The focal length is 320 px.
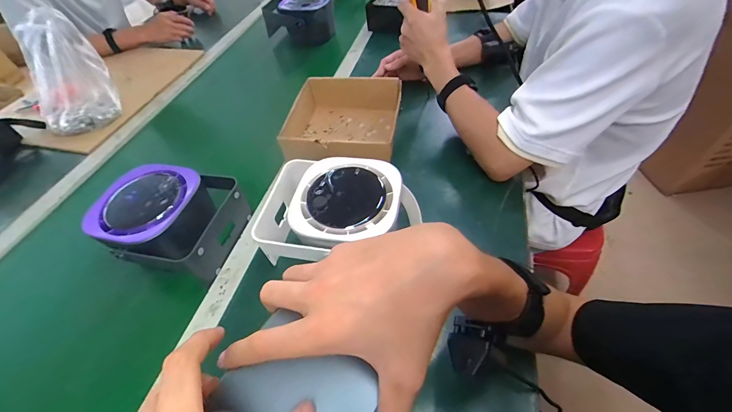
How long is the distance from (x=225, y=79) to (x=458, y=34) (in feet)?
2.465

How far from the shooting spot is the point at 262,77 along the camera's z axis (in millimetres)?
1016

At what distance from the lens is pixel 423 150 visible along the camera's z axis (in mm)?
608

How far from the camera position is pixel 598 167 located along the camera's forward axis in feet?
1.907

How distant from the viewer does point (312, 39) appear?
37.54 inches

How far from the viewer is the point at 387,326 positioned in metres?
0.183

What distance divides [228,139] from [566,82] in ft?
3.329

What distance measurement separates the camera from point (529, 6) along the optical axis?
67.2 cm

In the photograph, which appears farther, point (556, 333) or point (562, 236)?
point (562, 236)

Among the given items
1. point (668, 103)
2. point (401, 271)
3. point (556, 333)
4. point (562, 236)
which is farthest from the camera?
point (562, 236)

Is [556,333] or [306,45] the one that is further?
[306,45]

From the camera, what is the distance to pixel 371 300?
18.3cm

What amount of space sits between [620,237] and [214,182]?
5.402ft

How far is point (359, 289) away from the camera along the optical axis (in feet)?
0.609

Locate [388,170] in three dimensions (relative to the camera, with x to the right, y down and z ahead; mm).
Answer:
(31, -50, 443)

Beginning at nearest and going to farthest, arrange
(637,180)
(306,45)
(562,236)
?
(562,236)
(306,45)
(637,180)

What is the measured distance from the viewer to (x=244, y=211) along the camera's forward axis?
52.6 cm

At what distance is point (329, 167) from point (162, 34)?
886mm

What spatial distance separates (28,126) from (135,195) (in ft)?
1.674

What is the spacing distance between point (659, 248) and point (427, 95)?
1.313 m

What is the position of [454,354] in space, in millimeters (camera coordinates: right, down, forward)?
(74, 124, 267)

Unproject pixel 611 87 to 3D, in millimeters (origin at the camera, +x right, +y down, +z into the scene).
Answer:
(326, -157, 425)

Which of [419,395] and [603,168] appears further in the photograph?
[603,168]
